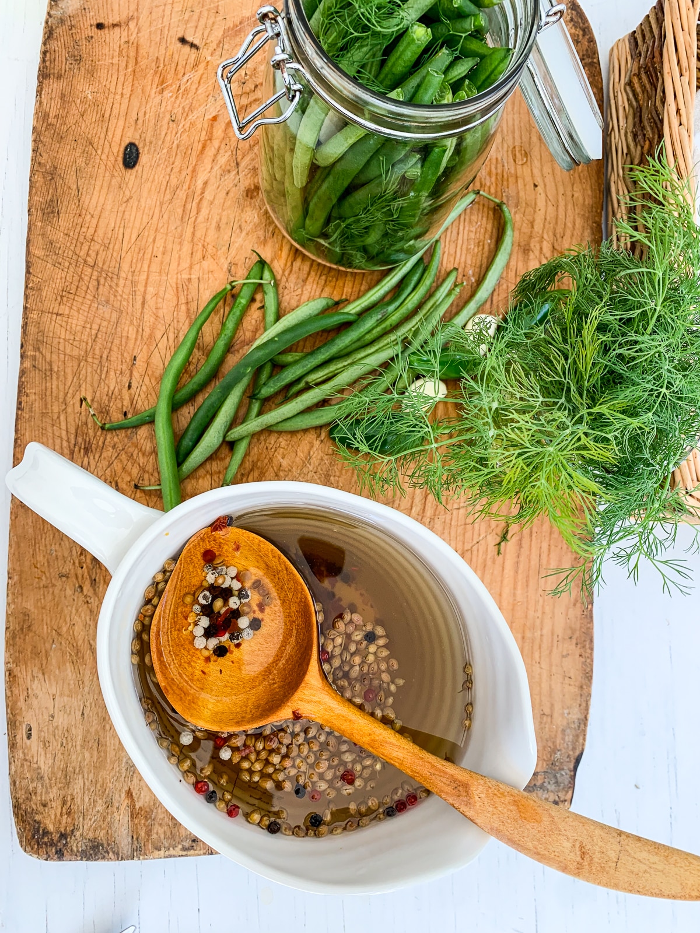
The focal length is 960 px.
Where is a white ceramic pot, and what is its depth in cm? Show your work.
Pixel: (238, 839)
Edge pixels: (21, 462), (485, 835)
Size in the image = sqrt((485 - 21)^2 + (835 - 462)^2) = 595 px
True size ≈ 22.8 cm
Distance = focal length * true size / size in the image = 960 * 22.8 / 595 = 36.8 cm
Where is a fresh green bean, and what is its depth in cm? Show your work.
Pixel: (336, 382)
Edge pixels: (228, 439), (459, 287)
Size in the image = sqrt((459 - 228)^2 + (439 - 287)^2) = 277 px
True size ≈ 12.7 cm
Distance = focal length * true size / size in the image = 960 * 12.7 / 277 = 44.0 cm
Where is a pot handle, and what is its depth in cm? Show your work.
Pixel: (79, 505)
Edge pixels: (18, 464), (133, 540)
Size in the image = sqrt((133 - 18)^2 + (540 - 464)^2) = 138 px
True size ≈ 5.3 cm
Distance = focal length * true size / size in the image = 960 * 5.3 / 138 = 36.9 cm
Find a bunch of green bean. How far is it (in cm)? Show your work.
Pixel: (300, 371)
Edge pixels: (102, 427), (508, 240)
Size in the image = sqrt((508 - 102)^2 + (427 - 240)^2) = 447 px
True size ≈ 20.6 cm
Distance = focal length * true size / size in the image = 960 * 20.6 / 447 = 44.2 cm
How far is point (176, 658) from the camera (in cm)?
40.0
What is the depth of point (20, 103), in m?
0.50
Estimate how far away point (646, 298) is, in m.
0.40
